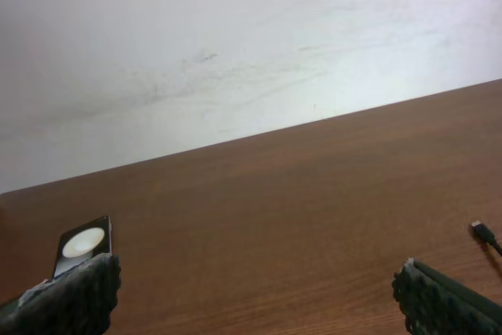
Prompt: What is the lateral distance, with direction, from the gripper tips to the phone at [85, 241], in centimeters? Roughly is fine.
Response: Left 25 cm.

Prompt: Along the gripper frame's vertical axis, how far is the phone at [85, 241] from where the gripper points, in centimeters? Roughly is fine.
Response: Down 21 cm.

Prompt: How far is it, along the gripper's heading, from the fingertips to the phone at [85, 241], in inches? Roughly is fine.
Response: 10 in.

